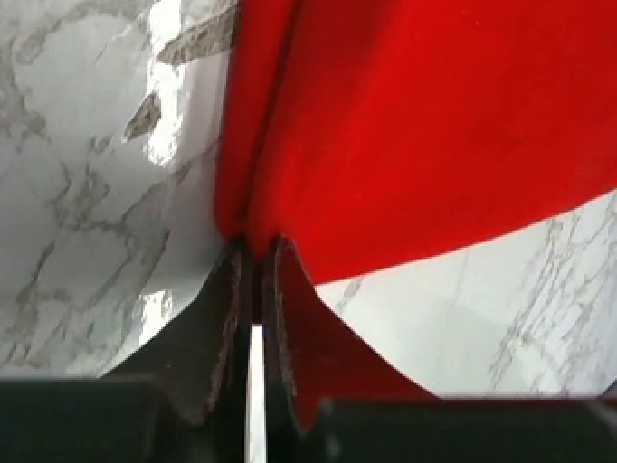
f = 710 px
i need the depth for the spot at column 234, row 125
Approximately 5.2 inches.
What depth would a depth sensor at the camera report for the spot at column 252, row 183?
Approximately 5.6 inches.
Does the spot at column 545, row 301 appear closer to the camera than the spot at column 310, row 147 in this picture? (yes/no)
No.
